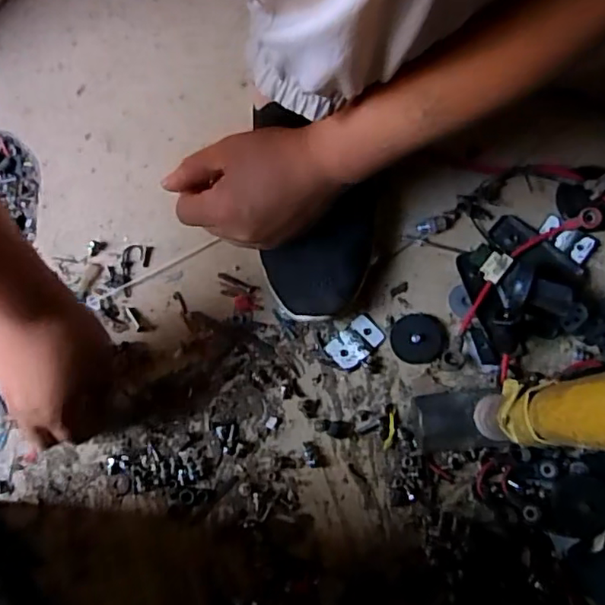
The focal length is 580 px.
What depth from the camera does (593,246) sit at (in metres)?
0.489

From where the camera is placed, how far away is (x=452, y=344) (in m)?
0.472

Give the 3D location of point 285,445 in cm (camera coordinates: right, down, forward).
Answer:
(-1.3, 11.4, 46.7)

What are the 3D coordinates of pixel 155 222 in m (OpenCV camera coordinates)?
(-0.127, -0.069, 0.497)

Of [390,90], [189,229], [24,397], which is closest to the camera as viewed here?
[390,90]

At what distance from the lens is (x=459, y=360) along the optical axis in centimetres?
46.2

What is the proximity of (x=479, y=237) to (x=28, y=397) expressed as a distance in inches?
14.54

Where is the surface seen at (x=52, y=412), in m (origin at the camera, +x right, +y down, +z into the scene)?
(-0.163, 0.072, 0.383)

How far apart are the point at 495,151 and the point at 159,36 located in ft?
1.064

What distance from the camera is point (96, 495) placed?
18.10 inches

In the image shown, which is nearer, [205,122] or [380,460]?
[380,460]

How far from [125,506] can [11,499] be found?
8.9 cm

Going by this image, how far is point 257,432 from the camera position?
46.8 centimetres

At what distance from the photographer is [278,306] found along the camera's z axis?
48.7 cm

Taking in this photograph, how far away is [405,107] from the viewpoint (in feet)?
1.058

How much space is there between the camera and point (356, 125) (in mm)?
347

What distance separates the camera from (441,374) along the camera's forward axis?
47.5 centimetres

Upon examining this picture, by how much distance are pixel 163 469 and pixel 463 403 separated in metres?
0.234

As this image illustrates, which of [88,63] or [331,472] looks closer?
[331,472]

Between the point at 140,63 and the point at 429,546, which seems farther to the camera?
the point at 140,63

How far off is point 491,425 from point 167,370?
0.254 metres

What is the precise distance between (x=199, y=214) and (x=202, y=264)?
8.7 cm

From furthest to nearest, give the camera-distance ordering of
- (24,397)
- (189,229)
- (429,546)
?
(189,229) → (429,546) → (24,397)
